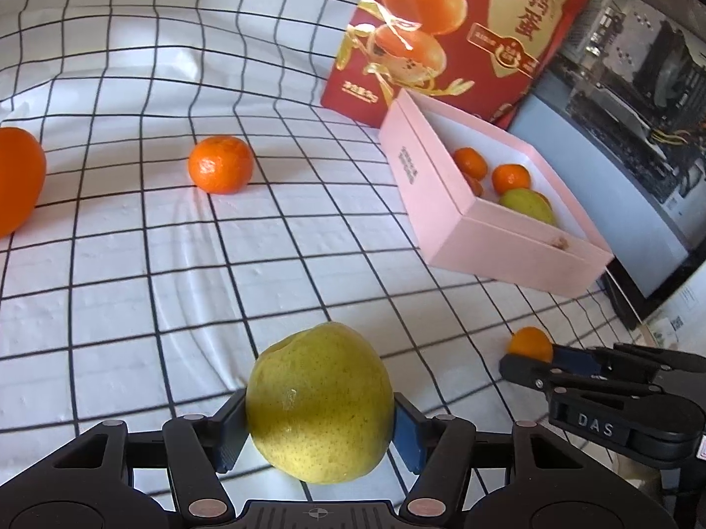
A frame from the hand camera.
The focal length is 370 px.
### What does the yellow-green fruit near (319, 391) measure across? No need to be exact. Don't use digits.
two inches

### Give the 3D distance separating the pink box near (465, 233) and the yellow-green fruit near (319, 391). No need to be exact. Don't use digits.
seven inches

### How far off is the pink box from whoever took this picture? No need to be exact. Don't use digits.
ten inches

